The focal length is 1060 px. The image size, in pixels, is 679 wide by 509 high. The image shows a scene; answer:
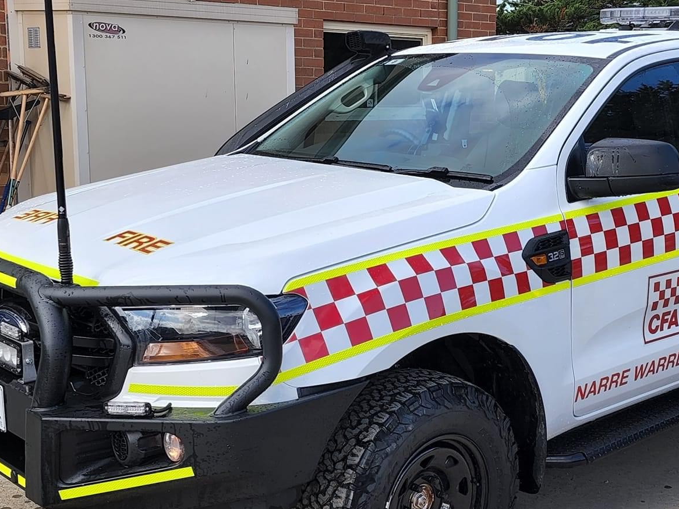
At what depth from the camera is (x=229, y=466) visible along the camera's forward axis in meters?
2.67

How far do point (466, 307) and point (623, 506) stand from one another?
1461mm

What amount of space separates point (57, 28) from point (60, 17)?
0.19 meters

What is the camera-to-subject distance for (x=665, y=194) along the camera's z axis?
368cm

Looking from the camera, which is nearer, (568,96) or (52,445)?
(52,445)

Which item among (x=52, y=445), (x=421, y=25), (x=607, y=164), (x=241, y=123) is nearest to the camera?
(x=52, y=445)

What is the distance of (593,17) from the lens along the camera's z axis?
62.6 ft

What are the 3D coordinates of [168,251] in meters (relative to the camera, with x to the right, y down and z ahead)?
(-0.46, -0.01, 2.91)

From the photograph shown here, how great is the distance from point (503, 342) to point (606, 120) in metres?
0.95

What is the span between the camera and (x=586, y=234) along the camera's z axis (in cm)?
340

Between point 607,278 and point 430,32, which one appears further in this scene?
point 430,32

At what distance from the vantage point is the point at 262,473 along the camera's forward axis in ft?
8.92

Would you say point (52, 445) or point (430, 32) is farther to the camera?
point (430, 32)

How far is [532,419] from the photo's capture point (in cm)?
334

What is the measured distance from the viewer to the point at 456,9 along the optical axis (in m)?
9.89

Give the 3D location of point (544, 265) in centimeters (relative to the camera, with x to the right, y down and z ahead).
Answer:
(64, 3, 326)

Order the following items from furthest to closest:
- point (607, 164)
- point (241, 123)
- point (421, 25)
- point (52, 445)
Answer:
1. point (421, 25)
2. point (241, 123)
3. point (607, 164)
4. point (52, 445)

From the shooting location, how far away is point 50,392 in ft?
9.08

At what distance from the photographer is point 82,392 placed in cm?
286

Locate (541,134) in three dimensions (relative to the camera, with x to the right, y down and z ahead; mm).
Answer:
(674, -400, 3481)

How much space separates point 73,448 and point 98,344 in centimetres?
28

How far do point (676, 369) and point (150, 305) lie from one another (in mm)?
2065

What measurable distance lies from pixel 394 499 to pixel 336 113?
1.86m
